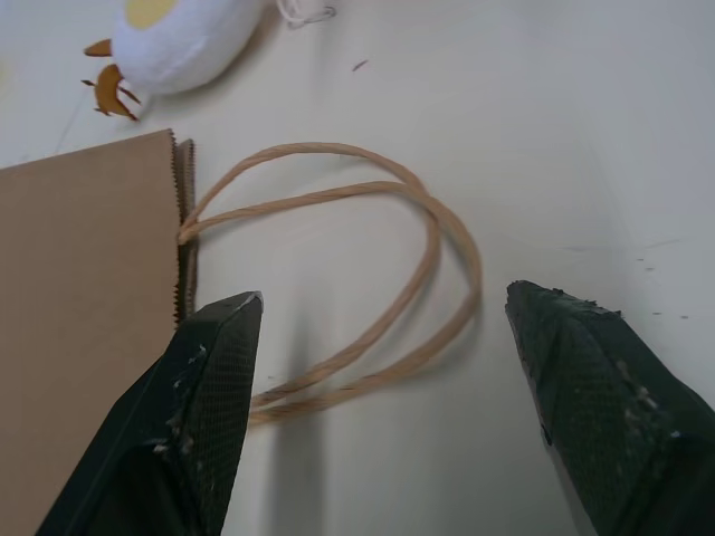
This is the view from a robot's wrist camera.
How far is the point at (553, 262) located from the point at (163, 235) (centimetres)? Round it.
14
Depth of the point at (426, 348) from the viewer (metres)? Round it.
0.11
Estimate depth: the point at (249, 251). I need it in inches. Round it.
6
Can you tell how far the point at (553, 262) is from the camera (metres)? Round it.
0.11
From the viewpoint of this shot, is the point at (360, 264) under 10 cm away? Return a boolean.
False
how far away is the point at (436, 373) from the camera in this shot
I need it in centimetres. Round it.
11
